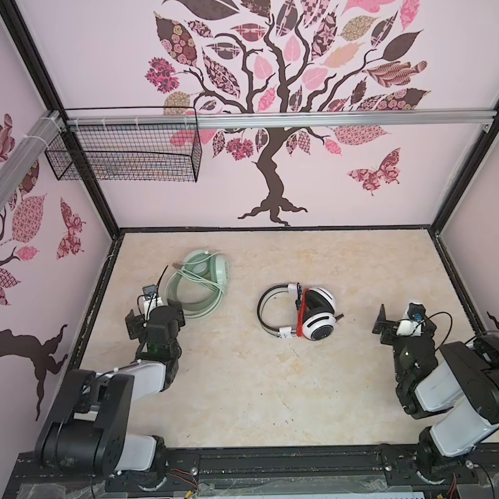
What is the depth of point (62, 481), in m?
0.748
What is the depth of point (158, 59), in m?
0.833
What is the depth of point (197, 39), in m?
0.797
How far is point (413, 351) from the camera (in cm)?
70.0
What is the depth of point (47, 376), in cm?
88.5
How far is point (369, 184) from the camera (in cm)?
116.1
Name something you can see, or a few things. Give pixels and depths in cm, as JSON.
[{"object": "red headphone cable", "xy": [302, 301], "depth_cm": 95.2}, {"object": "mint green over-ear headphones", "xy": [198, 286], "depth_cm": 106.4}, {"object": "white black over-ear headphones", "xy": [318, 316], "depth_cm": 89.9}, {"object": "black wire basket", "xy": [161, 144], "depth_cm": 95.9}, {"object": "black base rail", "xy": [51, 472], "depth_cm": 76.8}]
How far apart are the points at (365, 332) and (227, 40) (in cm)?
82.9
